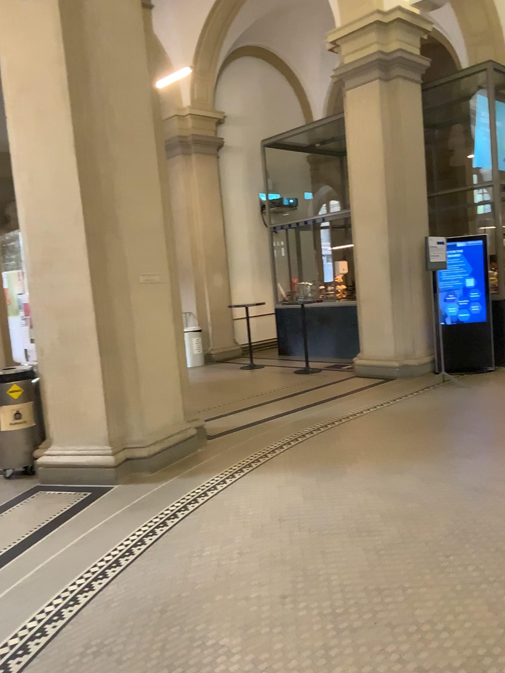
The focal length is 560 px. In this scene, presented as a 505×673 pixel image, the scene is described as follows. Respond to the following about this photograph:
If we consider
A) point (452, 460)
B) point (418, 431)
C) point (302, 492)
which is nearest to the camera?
point (302, 492)

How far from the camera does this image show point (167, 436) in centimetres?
493

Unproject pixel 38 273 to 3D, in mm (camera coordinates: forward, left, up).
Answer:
(4415, 1676, 495)

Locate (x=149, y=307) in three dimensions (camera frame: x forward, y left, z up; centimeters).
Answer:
(470, 86, 24)

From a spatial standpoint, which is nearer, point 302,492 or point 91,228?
point 302,492

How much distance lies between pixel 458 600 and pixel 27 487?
129 inches

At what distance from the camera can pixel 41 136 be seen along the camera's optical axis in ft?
14.1

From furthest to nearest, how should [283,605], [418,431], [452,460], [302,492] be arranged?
1. [418,431]
2. [452,460]
3. [302,492]
4. [283,605]

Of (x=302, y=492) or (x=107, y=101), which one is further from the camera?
(x=107, y=101)

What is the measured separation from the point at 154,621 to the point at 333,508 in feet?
4.65

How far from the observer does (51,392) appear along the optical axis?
4547 millimetres

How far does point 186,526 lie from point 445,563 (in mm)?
1513

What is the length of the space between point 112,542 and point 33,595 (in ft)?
1.86

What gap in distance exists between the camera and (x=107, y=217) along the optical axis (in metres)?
4.48

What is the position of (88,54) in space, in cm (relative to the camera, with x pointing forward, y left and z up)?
(435, 127, 218)

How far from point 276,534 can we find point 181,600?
763mm

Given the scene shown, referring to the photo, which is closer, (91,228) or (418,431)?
(91,228)

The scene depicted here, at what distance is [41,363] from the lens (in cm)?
453

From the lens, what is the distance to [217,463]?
15.0 ft

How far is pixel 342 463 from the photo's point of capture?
4.36m

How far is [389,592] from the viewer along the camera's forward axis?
2565 millimetres

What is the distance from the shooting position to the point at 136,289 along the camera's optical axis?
181 inches

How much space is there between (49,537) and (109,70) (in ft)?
11.5
